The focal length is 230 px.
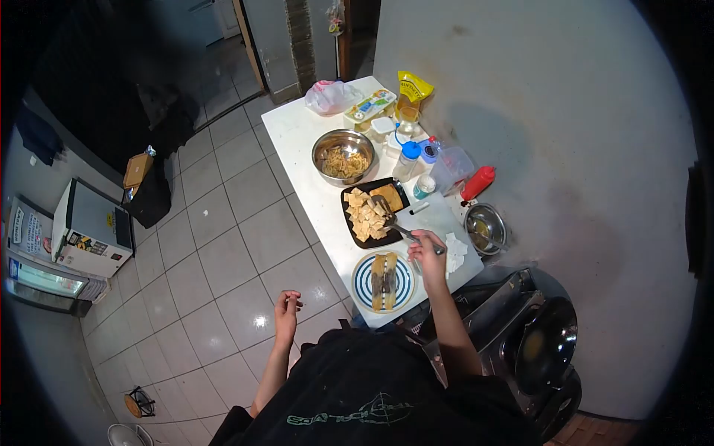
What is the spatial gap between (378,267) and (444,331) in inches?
13.52

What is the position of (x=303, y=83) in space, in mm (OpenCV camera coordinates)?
(-427, -1181, 1682)

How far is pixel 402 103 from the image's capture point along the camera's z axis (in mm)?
817

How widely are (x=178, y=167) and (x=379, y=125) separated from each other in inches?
73.55

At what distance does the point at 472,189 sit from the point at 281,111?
2.751 feet

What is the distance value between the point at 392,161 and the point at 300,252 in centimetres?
88.4

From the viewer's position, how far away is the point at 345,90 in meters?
0.881

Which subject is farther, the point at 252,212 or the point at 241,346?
the point at 252,212

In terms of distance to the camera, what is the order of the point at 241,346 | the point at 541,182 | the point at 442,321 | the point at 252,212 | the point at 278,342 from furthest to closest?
the point at 252,212, the point at 241,346, the point at 541,182, the point at 278,342, the point at 442,321

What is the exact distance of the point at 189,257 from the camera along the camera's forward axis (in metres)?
1.383

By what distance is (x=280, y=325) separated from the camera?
1.496 feet

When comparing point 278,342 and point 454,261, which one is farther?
point 454,261

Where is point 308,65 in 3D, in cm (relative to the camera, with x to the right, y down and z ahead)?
(-35.8, -124.5, 151.4)

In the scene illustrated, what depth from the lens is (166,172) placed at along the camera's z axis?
159.8 cm

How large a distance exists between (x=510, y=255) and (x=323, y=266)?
108.0 cm

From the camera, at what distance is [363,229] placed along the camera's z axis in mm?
743

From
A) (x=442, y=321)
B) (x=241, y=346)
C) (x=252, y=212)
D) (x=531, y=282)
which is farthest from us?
(x=252, y=212)

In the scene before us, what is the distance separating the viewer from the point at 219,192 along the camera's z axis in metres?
1.559

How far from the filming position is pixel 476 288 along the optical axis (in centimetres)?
101.4

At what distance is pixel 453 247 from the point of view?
65.0cm

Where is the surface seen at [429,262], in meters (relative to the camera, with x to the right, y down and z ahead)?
(0.148, 0.082, 0.428)

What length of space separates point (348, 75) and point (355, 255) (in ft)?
5.435

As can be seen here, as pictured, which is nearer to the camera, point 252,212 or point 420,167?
point 420,167
